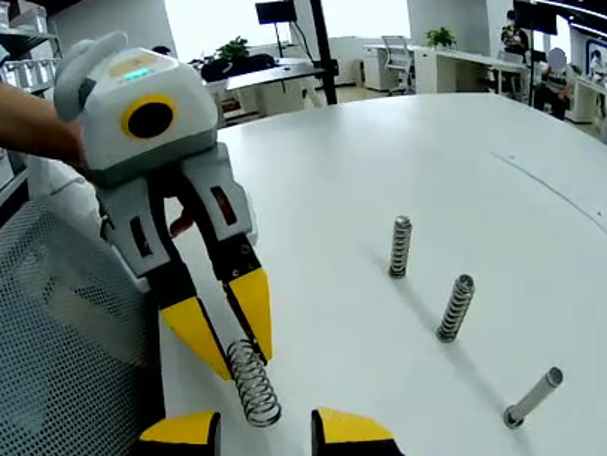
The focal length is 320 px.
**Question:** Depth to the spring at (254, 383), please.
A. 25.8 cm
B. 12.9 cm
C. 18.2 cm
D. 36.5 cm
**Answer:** B. 12.9 cm

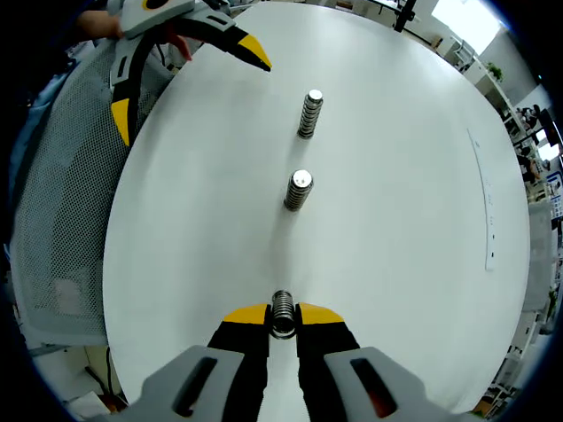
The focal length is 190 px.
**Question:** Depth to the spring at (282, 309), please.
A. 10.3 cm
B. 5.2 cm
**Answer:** A. 10.3 cm

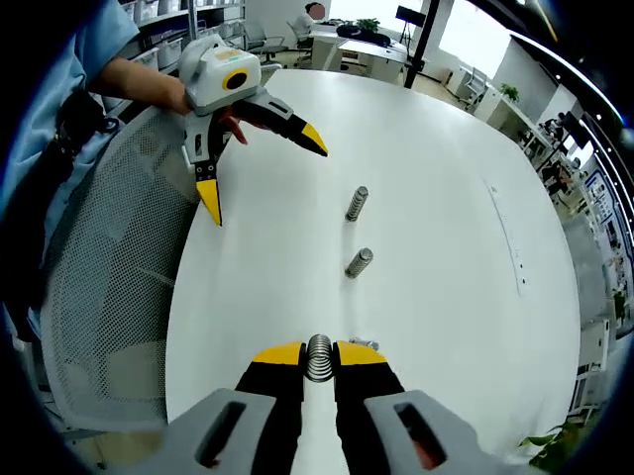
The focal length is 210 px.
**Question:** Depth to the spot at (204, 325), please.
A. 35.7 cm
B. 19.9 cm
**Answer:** B. 19.9 cm

